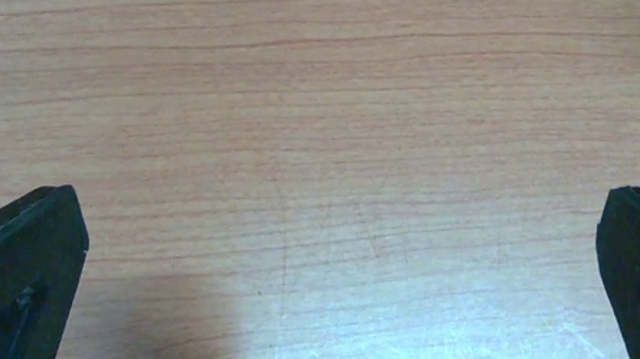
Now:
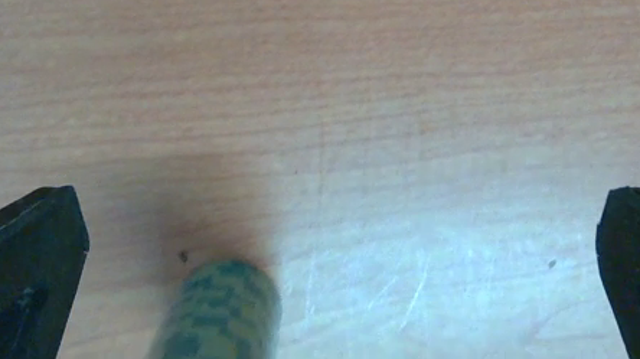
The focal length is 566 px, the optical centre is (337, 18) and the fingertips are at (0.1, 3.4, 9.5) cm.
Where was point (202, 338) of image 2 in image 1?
out of view
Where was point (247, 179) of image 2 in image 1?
[213, 299]
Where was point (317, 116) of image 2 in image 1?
[281, 239]
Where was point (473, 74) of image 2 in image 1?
[425, 202]
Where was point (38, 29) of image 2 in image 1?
[29, 154]
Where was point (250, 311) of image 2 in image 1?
out of view
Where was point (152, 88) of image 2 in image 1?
[130, 211]
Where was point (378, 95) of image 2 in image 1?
[337, 221]
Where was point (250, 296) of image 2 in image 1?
out of view
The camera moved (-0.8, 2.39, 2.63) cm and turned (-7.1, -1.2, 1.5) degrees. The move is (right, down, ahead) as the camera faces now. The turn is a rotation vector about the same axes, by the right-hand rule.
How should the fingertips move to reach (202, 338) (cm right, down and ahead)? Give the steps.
Match in image 1: out of view, so can't triangulate
Estimated depth: about 15.3 cm
Right of the camera = (x - centre x) * depth / focal length = (202 - 337) * 15.3 / 566 = -3.6 cm
Down from the camera = (y - centre y) * depth / focal length = (338 - 18) * 15.3 / 566 = 8.7 cm
Offset = (right, down, depth) - fingertips = (-3.6, 8.7, 15.3) - (0.1, 3.4, 9.5) = (-3.7, 5.3, 5.8) cm
Between the fingers? no
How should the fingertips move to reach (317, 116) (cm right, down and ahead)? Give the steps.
Match in image 1: (281, 239)
Lens distortion: small
With the camera's turn undone = (281, 239) rotated by (7.1, 1.2, -1.5) degrees = (300, 162)
Shift in y = 162 - 116 = 46 px
Pixels from centre = 162 - 18 = 144 px
Depth = (focal length * move down - pixels from centre * move ahead) / shift = (566 * 2.39 - 144 * 2.63) / 46 = (1352.74 - 378.72) / 46 = 974.02 / 46 = 21.2 cm
Right of the camera = (x - centre x) * depth / focal length = (317 - 337) * 21.2 / 566 = -0.7 cm
Down from the camera = (y - centre y) * depth / focal length = (116 - 18) * 21.2 / 566 = 3.7 cm
Offset = (right, down, depth) - fingertips = (-0.7, 3.7, 21.2) - (0.1, 3.4, 9.5) = (-0.8, 0.3, 11.7) cm
Between the fingers? no
